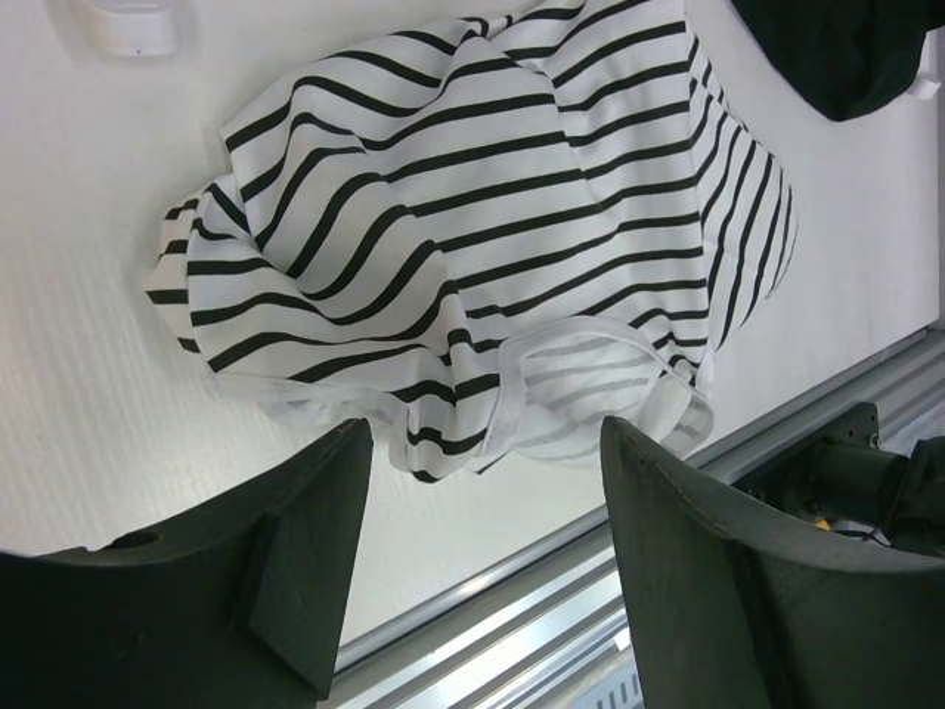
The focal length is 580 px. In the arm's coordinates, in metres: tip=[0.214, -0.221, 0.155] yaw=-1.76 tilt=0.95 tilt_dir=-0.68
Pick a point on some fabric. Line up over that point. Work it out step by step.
Fabric: pixel (483, 237)
Where the gripper would land: (388, 400)
Offset right in the image: about 0.065 m
Offset up in the image: about 0.065 m
Image right, in the arm's axes = (cos(yaw), sin(yaw)) = (cos(-1.76), sin(-1.76)) = (-0.188, -0.982)
Image up, in the arm's axes = (-sin(yaw), cos(yaw)) = (0.982, -0.188)
Move = offset right * image right + offset up * image up = 0.065 * (-0.188, -0.982) + 0.065 * (0.982, -0.188) = (0.052, -0.076) m
New position = tip + move = (0.214, -0.221) + (0.052, -0.076) = (0.266, -0.297) m
Distance to move = sqrt(0.052^2 + (-0.076)^2) = 0.092 m
Already lined up (within 0.02 m)? 0.092 >= 0.02, so no
